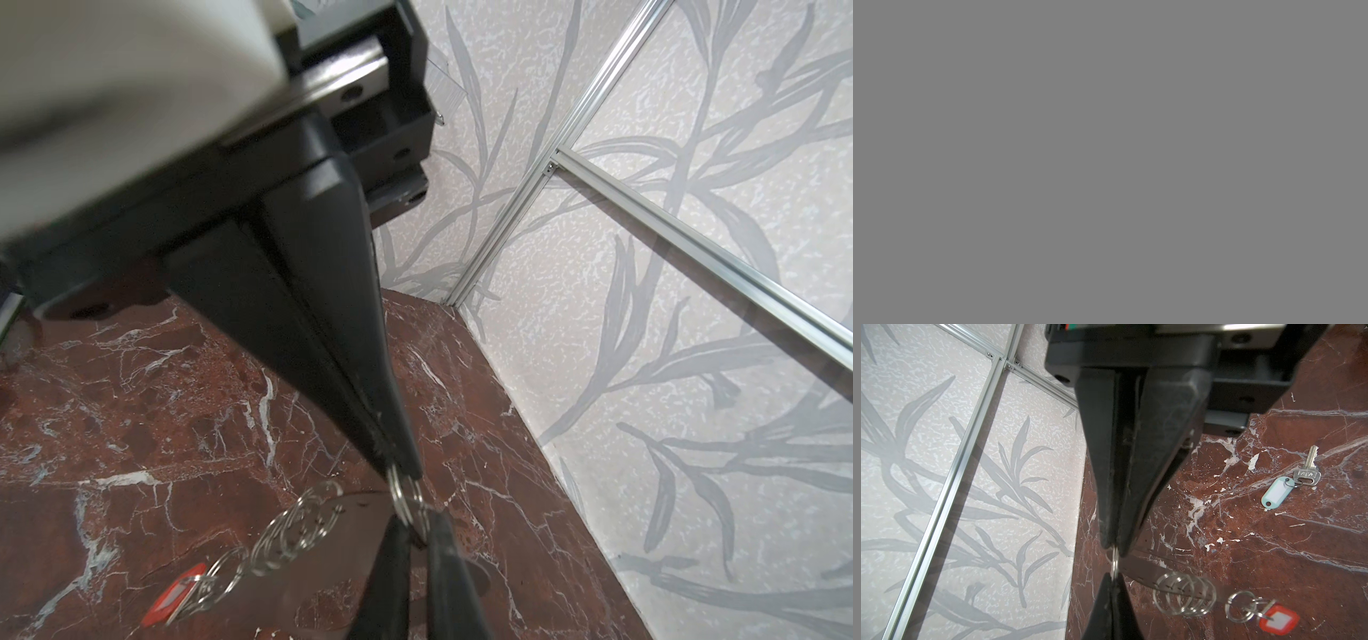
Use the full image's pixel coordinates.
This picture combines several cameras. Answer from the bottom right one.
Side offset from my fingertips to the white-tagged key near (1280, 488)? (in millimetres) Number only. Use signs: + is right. +244
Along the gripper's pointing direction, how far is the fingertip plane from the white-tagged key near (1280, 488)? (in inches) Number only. 6.3
